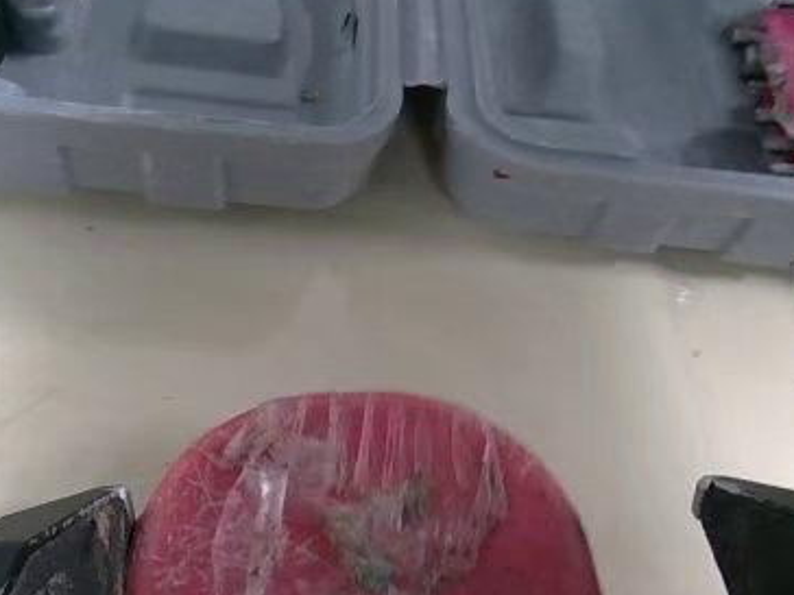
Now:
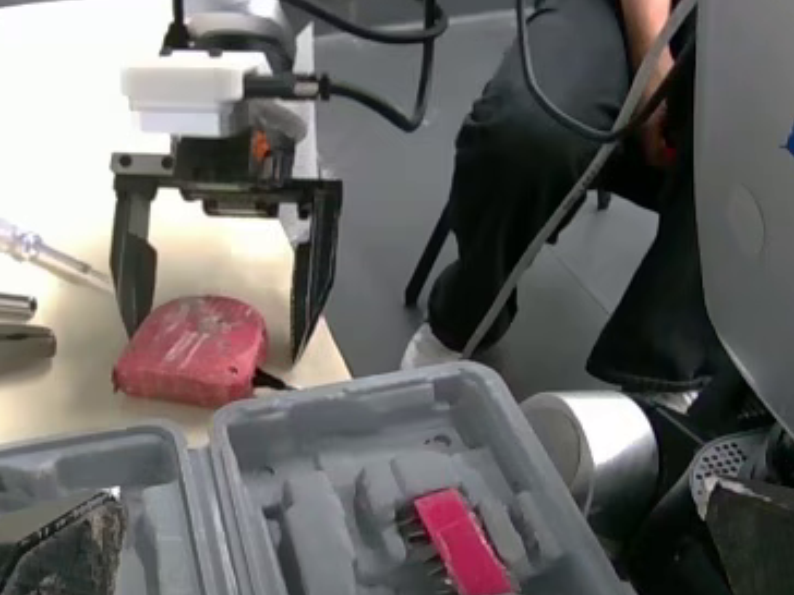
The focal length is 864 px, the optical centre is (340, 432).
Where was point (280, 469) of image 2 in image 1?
out of view
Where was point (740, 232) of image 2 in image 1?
out of view
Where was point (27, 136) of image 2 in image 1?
out of view
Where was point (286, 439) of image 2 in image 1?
out of view
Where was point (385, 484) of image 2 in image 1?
out of view
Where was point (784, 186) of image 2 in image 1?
out of view
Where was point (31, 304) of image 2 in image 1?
out of view
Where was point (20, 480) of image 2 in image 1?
out of view
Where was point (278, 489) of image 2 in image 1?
out of view
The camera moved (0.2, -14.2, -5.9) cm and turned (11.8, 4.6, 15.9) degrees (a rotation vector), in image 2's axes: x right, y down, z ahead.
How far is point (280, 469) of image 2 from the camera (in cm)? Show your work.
Same point in image 1: out of view, so can't triangulate
Estimated depth: about 32.1 cm
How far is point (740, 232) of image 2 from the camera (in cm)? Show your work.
Same point in image 1: out of view, so can't triangulate
Estimated depth: about 24.2 cm
